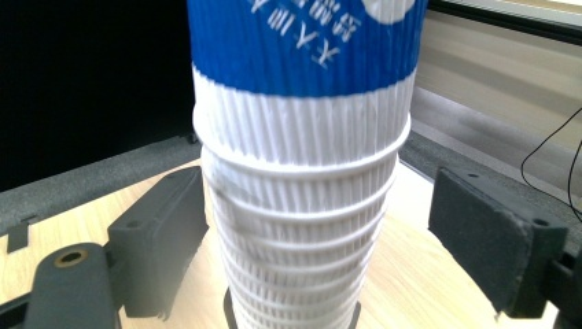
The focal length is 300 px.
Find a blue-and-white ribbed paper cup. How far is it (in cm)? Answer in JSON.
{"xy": [306, 62], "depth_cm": 6.4}
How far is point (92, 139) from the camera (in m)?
1.272
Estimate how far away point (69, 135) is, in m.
1.207
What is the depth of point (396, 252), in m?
0.375
